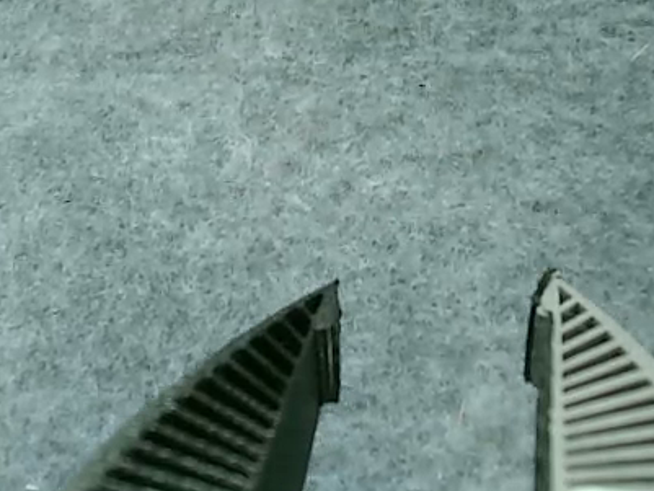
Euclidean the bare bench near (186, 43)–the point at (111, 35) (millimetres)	26
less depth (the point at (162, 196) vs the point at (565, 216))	point at (565, 216)
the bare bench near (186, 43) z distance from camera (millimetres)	213
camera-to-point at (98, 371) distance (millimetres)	186
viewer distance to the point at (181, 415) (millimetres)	97
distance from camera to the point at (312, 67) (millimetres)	198
